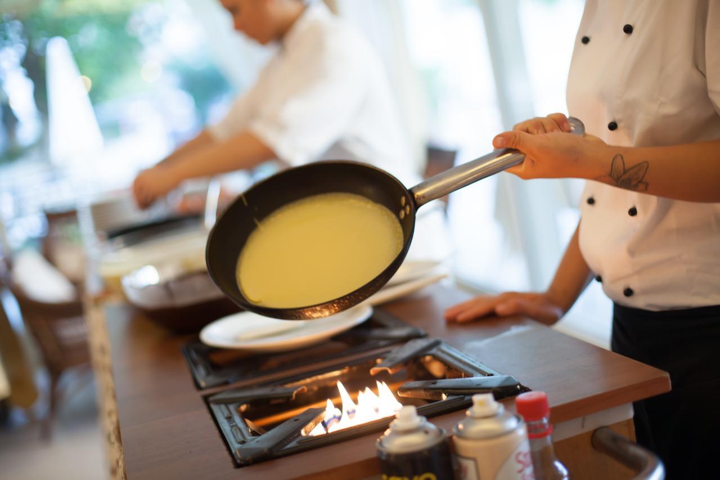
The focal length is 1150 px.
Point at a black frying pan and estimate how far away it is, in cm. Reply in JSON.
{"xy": [327, 184], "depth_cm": 151.5}
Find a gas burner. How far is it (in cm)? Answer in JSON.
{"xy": [337, 410], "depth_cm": 132.6}
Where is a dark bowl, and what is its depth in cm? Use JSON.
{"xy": [178, 298], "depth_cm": 178.4}
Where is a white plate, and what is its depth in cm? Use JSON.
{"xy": [278, 331], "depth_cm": 165.9}
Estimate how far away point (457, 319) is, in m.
1.601
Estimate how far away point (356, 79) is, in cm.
244.7
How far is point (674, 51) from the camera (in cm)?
138.6
